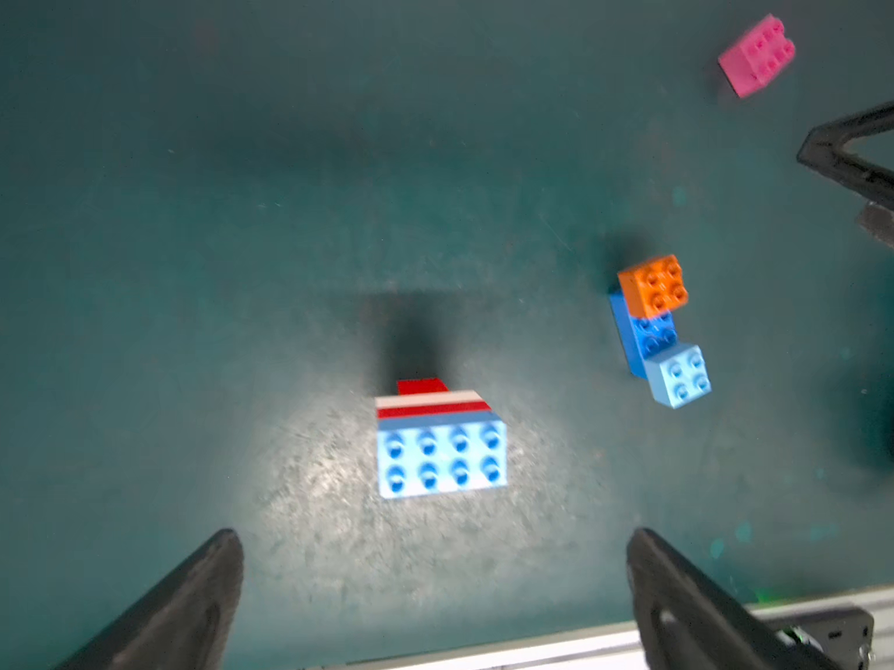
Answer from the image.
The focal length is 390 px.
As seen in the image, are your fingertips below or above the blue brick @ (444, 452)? Below.
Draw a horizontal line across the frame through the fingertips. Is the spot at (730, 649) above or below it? Below.
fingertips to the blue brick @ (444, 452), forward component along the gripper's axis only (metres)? Around 0.085 metres.
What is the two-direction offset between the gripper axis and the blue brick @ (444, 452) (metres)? 0.005 metres to the right, 0.043 metres down.
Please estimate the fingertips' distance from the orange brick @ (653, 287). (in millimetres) Around 232 millimetres.
